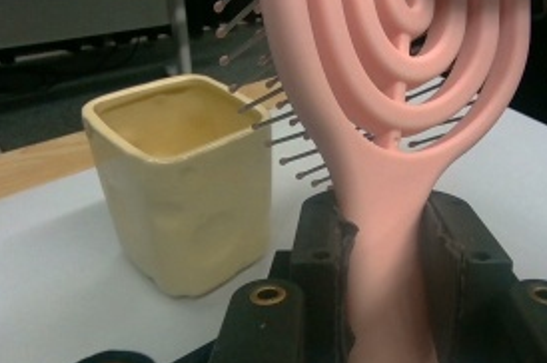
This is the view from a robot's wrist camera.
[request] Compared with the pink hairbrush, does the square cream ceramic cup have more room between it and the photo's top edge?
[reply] yes
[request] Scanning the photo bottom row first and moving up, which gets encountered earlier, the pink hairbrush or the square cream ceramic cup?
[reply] the square cream ceramic cup
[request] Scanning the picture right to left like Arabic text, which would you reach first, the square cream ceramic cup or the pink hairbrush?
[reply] the pink hairbrush
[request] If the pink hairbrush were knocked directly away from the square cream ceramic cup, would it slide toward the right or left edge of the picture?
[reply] right
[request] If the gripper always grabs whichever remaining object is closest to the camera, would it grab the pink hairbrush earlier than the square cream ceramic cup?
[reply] yes
